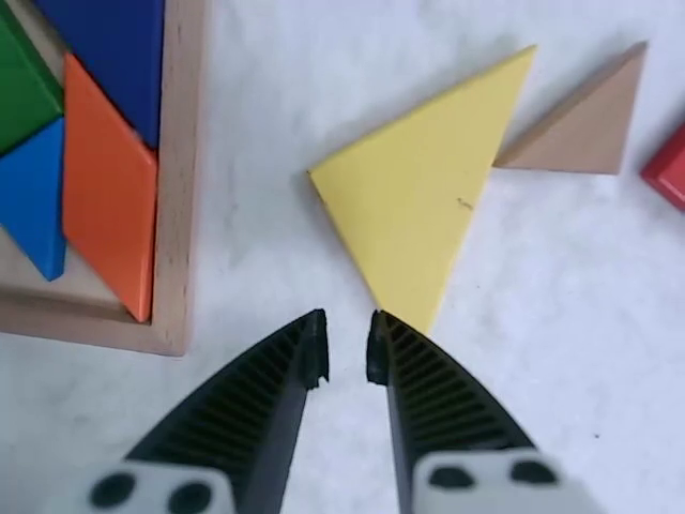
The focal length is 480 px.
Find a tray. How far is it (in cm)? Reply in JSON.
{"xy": [182, 161], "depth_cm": 13.9}
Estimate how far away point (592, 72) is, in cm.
13.0
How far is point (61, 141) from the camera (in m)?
0.136
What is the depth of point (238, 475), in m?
0.076
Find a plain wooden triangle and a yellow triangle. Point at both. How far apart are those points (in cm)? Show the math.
Plain wooden triangle: at (589, 123), depth: about 12.7 cm
Yellow triangle: at (423, 203), depth: about 13.5 cm
Offset in the image plane: about 4.6 cm
Depth offset = 13.5 - 12.7 = 0.8 cm
Straight-line distance = sqrt(offset in the image plane^2 + depth offset^2) = sqrt(4.6^2 + 0.8^2) = 4.7 cm
